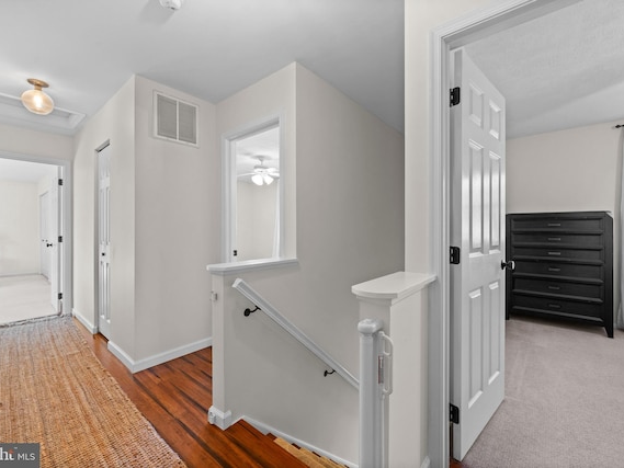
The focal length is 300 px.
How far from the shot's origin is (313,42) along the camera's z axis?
223cm

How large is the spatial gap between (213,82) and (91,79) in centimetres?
108

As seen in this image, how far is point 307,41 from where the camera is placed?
87.4 inches

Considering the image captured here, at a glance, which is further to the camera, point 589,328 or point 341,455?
point 589,328

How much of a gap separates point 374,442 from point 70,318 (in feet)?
14.8

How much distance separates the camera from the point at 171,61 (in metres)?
2.45

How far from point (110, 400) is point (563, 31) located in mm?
4029

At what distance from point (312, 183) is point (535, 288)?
318 centimetres

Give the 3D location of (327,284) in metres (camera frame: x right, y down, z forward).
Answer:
(0.15, 0.48, 2.83)

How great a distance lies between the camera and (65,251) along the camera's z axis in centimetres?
409

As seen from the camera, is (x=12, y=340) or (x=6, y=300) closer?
(x=12, y=340)

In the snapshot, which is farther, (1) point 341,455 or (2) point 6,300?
(2) point 6,300

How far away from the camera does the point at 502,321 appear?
2018 mm

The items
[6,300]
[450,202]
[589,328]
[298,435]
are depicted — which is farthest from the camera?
[6,300]

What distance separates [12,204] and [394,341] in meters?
10.1

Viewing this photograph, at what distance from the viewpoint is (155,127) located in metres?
2.73

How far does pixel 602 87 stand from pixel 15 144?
646 cm

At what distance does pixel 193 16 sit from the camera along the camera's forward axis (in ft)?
6.38

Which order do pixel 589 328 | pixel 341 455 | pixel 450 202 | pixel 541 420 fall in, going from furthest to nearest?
pixel 589 328 → pixel 341 455 → pixel 541 420 → pixel 450 202

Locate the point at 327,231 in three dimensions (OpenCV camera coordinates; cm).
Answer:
(15, -2, 283)

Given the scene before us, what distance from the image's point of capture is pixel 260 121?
277 cm

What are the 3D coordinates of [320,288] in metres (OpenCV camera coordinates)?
(0.08, 0.51, 2.76)

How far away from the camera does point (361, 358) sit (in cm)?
108
